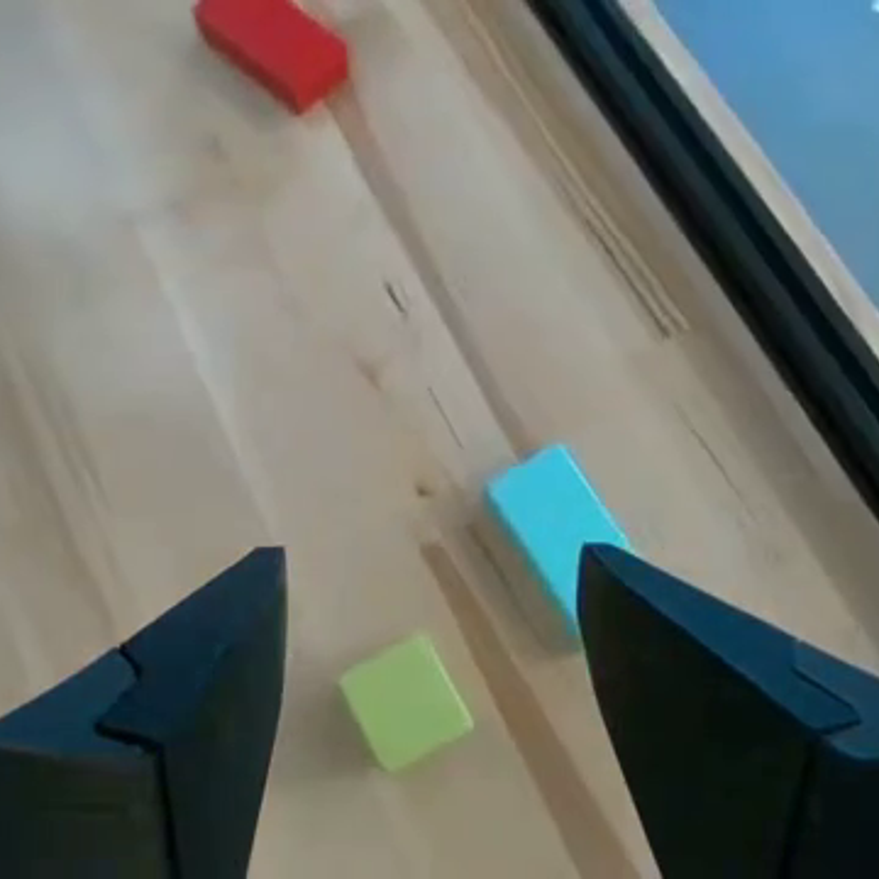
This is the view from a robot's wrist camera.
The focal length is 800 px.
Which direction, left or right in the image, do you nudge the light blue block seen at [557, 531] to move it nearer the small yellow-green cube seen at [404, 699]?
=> left
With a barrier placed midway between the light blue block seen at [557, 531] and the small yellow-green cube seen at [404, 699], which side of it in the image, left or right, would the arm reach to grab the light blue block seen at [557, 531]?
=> right
